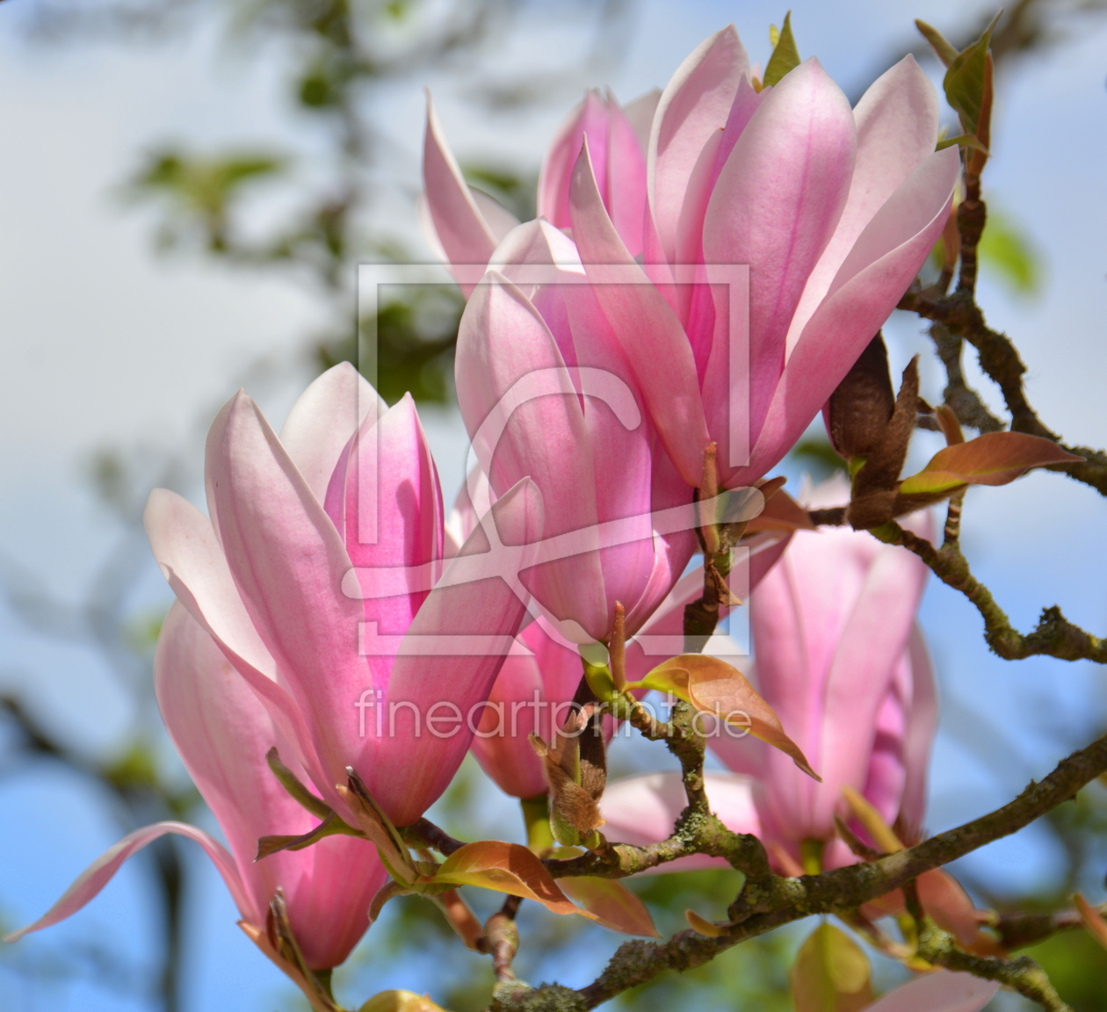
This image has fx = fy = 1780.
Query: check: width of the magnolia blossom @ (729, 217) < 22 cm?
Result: Yes
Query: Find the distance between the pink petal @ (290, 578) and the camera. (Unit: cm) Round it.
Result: 38
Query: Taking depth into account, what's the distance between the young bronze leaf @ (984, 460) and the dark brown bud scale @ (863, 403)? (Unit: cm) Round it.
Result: 3
